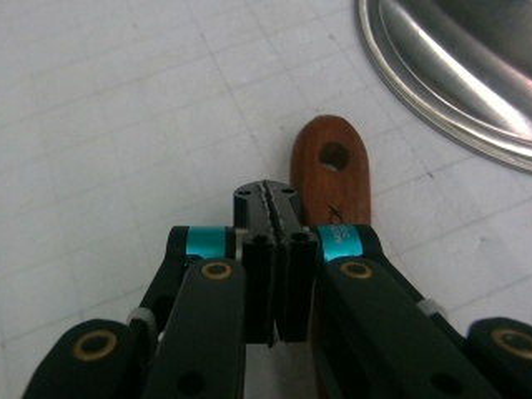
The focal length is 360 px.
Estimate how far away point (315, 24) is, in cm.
14.7
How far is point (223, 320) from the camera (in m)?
0.053
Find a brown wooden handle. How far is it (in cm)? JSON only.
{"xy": [330, 177], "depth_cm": 10.4}
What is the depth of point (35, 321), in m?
0.108
